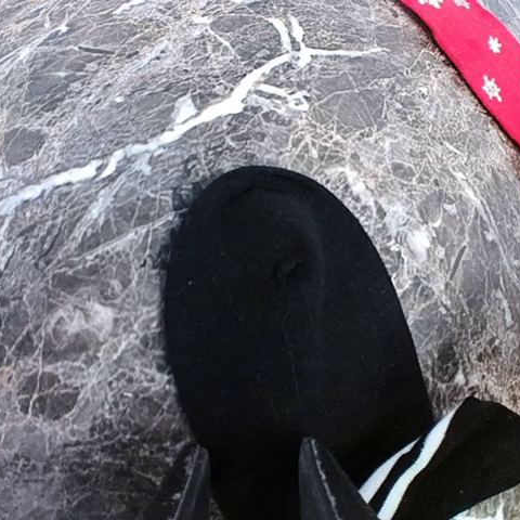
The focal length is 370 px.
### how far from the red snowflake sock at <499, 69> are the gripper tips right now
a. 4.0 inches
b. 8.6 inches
b.

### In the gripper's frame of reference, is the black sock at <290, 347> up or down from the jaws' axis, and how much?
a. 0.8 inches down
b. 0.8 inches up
b.

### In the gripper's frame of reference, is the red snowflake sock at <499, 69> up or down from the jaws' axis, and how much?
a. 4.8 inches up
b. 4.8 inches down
a.

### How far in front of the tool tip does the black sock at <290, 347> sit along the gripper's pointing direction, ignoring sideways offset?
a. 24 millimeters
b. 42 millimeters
a.

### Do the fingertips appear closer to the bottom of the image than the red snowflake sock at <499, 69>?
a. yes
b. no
a.

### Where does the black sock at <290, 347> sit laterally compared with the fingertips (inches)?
0.4 inches right

